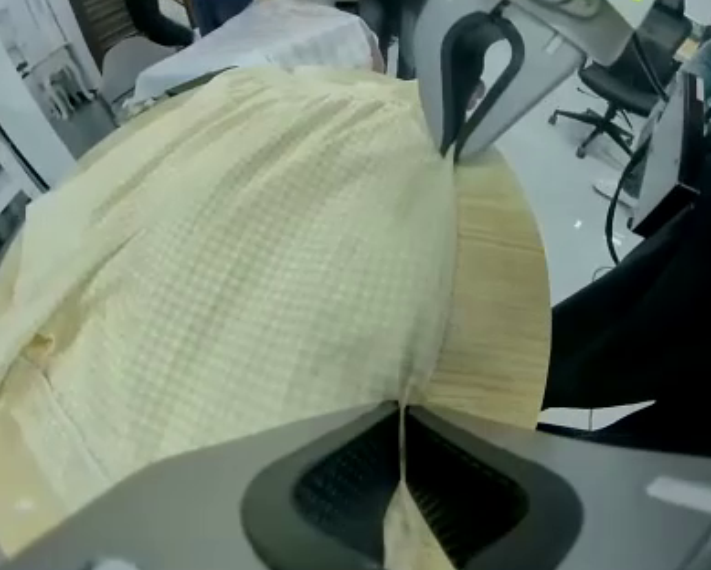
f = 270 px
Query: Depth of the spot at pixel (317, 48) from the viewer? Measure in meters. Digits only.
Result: 0.715
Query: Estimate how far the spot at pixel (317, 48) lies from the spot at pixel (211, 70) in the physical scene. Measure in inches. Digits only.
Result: 13.4
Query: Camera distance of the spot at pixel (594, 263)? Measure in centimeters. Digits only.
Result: 96.4
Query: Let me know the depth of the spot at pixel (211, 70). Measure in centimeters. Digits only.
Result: 60.7
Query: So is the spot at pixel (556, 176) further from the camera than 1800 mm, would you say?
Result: No.
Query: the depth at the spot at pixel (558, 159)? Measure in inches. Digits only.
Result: 48.8
